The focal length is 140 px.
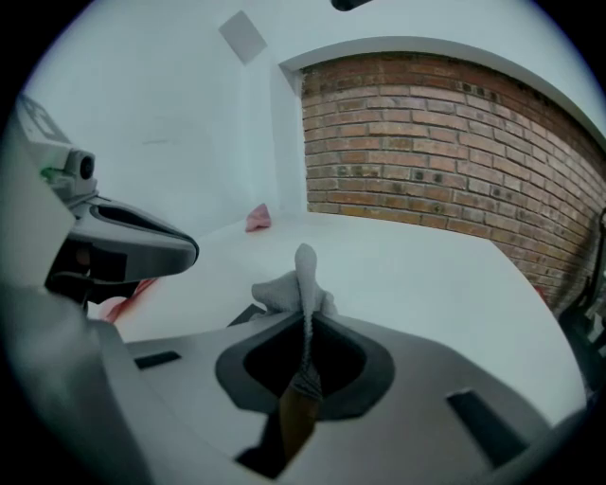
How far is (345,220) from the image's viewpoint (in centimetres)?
42.0

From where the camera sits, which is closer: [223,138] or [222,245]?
[222,245]

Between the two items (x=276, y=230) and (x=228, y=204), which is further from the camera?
(x=228, y=204)

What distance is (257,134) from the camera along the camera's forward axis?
19.16 inches

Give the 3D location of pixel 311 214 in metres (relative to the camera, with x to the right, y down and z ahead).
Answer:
(0.017, -0.094, 0.492)

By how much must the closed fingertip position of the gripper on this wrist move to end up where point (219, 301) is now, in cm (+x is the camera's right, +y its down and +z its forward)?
(-10.7, 2.5, 5.3)

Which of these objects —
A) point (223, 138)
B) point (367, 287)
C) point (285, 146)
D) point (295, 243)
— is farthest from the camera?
point (285, 146)

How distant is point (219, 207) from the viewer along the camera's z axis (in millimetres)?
492

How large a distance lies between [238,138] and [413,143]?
70.3 cm

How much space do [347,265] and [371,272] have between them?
1.54 inches

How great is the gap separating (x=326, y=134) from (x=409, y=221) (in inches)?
20.98

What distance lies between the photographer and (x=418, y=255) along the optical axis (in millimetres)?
226

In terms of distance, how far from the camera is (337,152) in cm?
56.6

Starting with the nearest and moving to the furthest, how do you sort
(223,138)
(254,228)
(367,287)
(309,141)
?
(367,287)
(254,228)
(223,138)
(309,141)

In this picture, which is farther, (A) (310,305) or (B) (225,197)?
(B) (225,197)

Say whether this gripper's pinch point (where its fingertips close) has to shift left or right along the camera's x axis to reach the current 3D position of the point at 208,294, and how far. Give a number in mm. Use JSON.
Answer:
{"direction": "left", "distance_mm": 131}

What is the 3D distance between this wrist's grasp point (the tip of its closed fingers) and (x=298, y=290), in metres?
0.017

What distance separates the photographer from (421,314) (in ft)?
0.402

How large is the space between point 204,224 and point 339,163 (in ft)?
1.989

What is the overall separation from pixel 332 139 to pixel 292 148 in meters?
0.186

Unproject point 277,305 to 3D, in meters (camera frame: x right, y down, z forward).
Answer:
(-0.025, 0.056, 0.117)

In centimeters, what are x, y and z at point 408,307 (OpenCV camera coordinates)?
(11.7, 7.6, 13.5)

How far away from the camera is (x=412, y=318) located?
0.121 m

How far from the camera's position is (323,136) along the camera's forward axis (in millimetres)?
564

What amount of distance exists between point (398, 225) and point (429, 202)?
0.936 feet

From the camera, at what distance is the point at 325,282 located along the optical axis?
0.615ft

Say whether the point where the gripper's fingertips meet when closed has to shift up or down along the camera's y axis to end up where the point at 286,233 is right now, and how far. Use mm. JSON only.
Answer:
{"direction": "up", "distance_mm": 72}
